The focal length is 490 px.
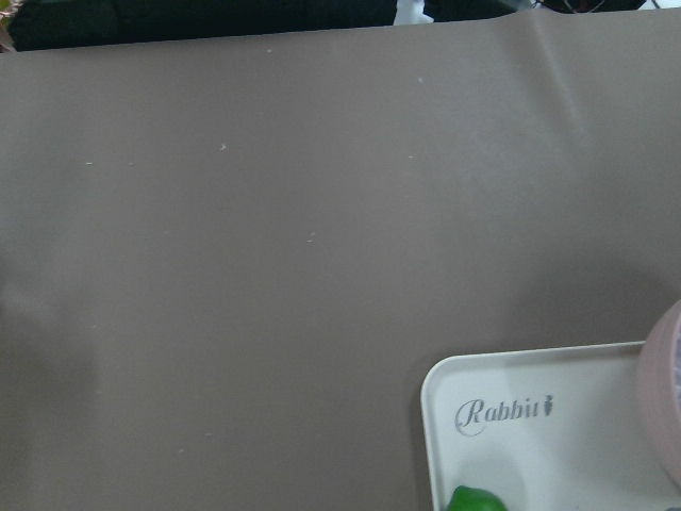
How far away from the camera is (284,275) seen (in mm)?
424

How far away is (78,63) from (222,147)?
161 mm

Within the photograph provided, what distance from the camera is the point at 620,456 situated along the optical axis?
1.317ft

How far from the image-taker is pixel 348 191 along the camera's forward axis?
0.46 metres

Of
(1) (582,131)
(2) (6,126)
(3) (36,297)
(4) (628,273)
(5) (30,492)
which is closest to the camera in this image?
(5) (30,492)

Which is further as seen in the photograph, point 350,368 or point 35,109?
point 35,109

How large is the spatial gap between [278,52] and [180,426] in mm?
365

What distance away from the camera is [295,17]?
52.3cm

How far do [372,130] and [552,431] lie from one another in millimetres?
315

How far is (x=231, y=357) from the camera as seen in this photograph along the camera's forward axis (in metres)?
0.39

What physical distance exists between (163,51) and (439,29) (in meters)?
0.30

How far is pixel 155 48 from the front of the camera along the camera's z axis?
0.48 m

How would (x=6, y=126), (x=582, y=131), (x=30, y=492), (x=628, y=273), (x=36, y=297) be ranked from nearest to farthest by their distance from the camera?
(x=30, y=492), (x=36, y=297), (x=6, y=126), (x=628, y=273), (x=582, y=131)

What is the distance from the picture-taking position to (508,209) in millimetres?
483

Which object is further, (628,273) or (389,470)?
(628,273)

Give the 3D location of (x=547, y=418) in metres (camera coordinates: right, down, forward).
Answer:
(0.171, 0.133, 0.409)

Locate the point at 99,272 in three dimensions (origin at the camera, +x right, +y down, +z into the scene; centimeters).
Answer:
(-19.5, 1.1, 40.1)

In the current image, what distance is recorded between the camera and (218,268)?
0.42 meters

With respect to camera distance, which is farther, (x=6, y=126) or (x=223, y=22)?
(x=223, y=22)

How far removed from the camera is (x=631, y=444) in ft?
1.33

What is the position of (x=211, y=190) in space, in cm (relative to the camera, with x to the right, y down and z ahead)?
(-11.6, -6.1, 44.1)

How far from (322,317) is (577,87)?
39.4cm

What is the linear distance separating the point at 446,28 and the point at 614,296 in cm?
33.5
